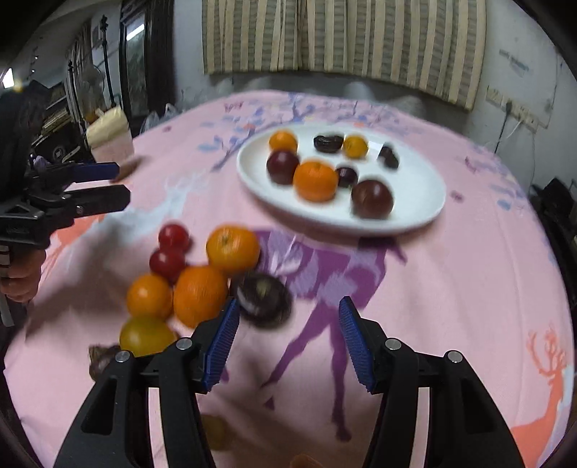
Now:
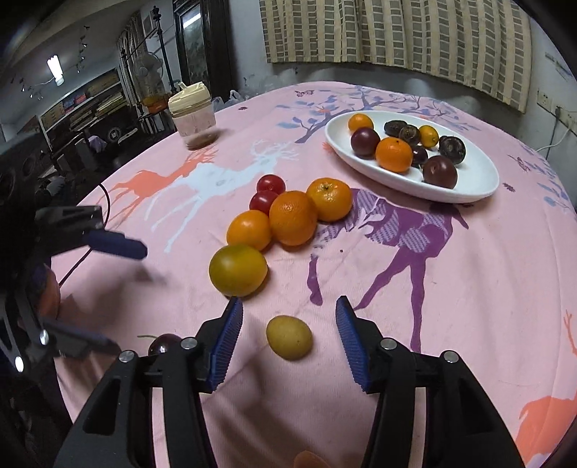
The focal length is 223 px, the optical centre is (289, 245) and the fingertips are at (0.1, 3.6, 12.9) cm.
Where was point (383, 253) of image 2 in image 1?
[297, 312]
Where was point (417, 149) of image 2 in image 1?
[345, 170]
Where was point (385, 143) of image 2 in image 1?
[303, 169]
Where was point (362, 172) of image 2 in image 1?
[274, 209]
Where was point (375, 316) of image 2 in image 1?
[288, 393]
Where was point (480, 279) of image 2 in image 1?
[421, 326]
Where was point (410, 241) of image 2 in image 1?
[331, 291]
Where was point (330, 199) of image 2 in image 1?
[231, 252]
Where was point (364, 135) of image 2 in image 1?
[280, 160]
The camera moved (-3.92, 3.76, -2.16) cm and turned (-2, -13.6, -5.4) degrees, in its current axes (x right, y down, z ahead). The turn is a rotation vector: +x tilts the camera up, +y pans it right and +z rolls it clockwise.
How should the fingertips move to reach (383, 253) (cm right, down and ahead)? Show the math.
Match in image 1: (297, 312)
Lens distortion: small
Corrected for the turn = (297, 312) rotated by (2, 13.6, 5.4) degrees = (345, 309)
Parallax in y = 309 - 253 = 56 px
Pixels from centre = 309 - 245 = 64 px
Depth = (focal length × move down - pixels from centre × move ahead) / parallax = (223 × 3.76 - 64 × (-2.16)) / 56 = (838.48 - (-138.24)) / 56 = 976.72 / 56 = 17.4 cm
Right of the camera ≈ 7.8 cm
Down from the camera ≈ 0.7 cm
Offset = (right, down, depth) - fingertips = (7.8, 0.7, 17.4) - (0.1, 3.6, 12.9) = (7.7, -2.9, 4.5) cm
Between the fingers? no
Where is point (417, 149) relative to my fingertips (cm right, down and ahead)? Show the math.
Match in image 1: (345, 170)
Lens distortion: too large to triangulate
Estimated depth ≈ 22.6 cm
Right of the camera ≈ 16.0 cm
Down from the camera ≈ -12.0 cm
Offset = (right, down, depth) - fingertips = (16.0, -12.0, 22.6) - (0.1, 3.6, 12.9) = (15.9, -15.6, 9.7) cm
Between the fingers? no
